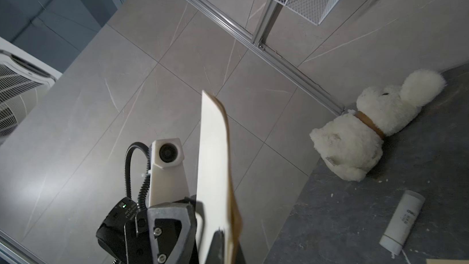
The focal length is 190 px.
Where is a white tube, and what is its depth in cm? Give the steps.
Pixel: (402, 219)
Edge pixels: (388, 250), (416, 192)
Size in the image = √((416 - 388)² + (250 - 192)²) = 64 px
True size ≈ 9.8 cm
Distance = focal length · true size / size in the image = 190 · 9.8 / 64 = 29.1 cm
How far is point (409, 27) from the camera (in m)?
0.428
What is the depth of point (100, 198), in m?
0.669
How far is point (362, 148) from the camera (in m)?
0.416
